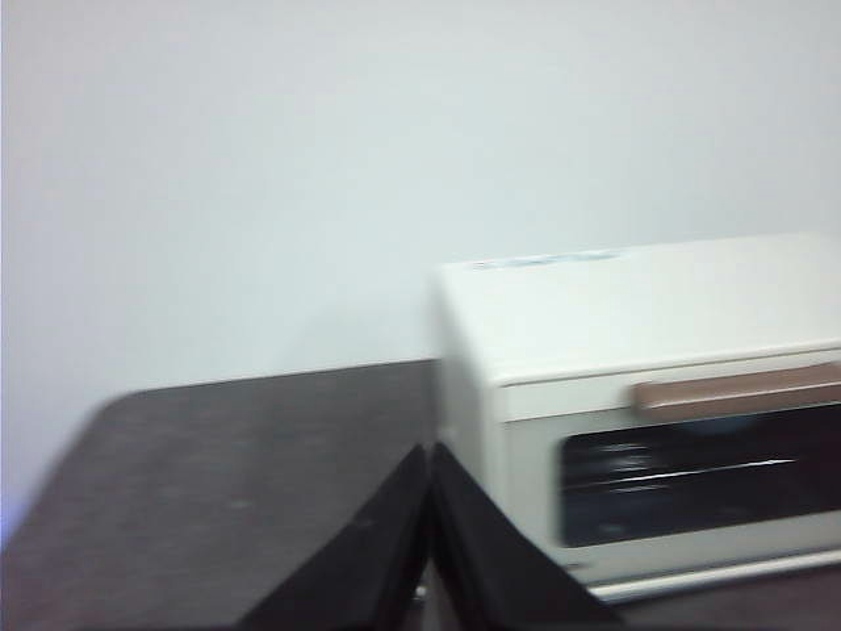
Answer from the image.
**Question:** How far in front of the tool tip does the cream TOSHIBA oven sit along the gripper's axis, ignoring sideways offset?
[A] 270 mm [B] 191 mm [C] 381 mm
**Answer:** [B] 191 mm

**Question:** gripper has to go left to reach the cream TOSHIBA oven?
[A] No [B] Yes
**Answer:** [A] No

